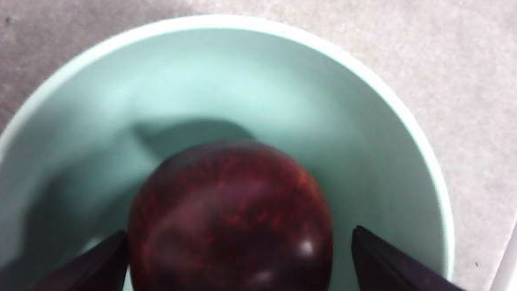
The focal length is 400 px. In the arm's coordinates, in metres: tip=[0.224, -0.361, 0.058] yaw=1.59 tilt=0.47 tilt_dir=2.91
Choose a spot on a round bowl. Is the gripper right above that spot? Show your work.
Round bowl: at (166, 86)
Where the gripper would land: (245, 239)
Offset right in the image: about -0.025 m
Offset up in the image: about 0.049 m
Image right, in the arm's axes = (cos(yaw), sin(yaw)) = (cos(1.59), sin(1.59)) = (-0.019, 1.000)
Image up, in the arm's axes = (-sin(yaw), cos(yaw)) = (-1.000, -0.019)
Move = offset right * image right + offset up * image up = -0.025 * (-0.019, 1.000) + 0.049 * (-1.000, -0.019) = (-0.049, -0.026) m
Target = tip + move = (0.224, -0.361) + (-0.049, -0.026) = (0.175, -0.387) m
Distance to move = sqrt((-0.049)^2 + (-0.026)^2) = 0.055 m
Lined up (within 0.02 m)? 0.055 >= 0.02, so no
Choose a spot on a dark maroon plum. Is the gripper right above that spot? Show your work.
Dark maroon plum: at (230, 242)
Where the gripper would land: (245, 239)
Offset right in the image: about -0.007 m
Offset up in the image: about 0.003 m
Image right, in the arm's axes = (cos(yaw), sin(yaw)) = (cos(1.59), sin(1.59)) = (-0.019, 1.000)
Image up, in the arm's axes = (-sin(yaw), cos(yaw)) = (-1.000, -0.019)
Move = offset right * image right + offset up * image up = -0.007 * (-0.019, 1.000) + 0.003 * (-1.000, -0.019) = (-0.003, -0.007) m
Target = tip + move = (0.224, -0.361) + (-0.003, -0.007) = (0.221, -0.368) m
Distance to move = sqrt((-0.003)^2 + (-0.007)^2) = 0.008 m
Lined up (within 0.02 m)? 0.008 < 0.02, so yes
